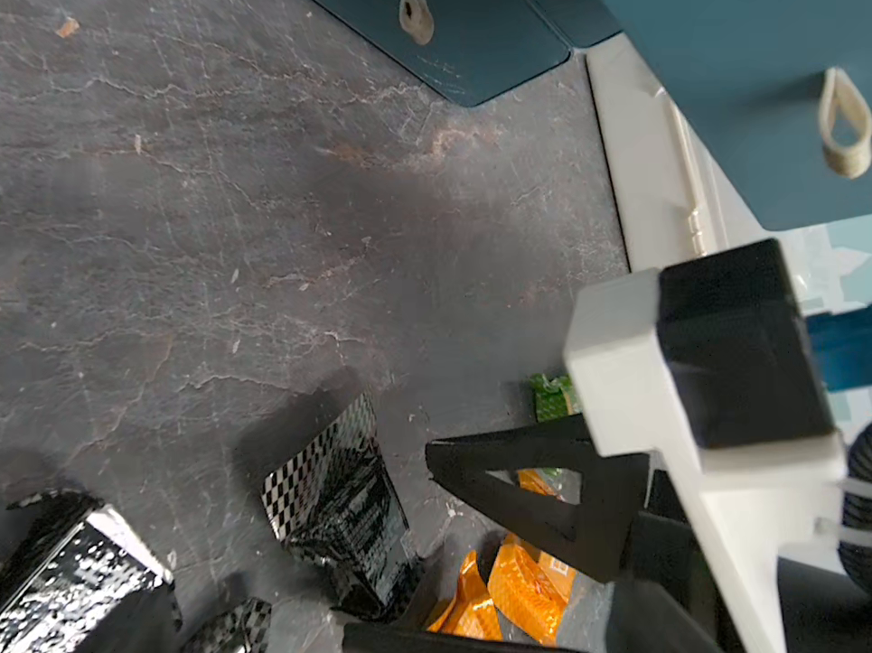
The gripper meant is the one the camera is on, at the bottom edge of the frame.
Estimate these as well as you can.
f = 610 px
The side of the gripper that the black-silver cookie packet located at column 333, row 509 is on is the left.
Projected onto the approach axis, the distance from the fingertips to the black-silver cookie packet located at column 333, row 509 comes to 9.5 cm.
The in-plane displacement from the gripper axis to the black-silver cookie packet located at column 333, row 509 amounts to 1.7 cm left and 7.4 cm down.
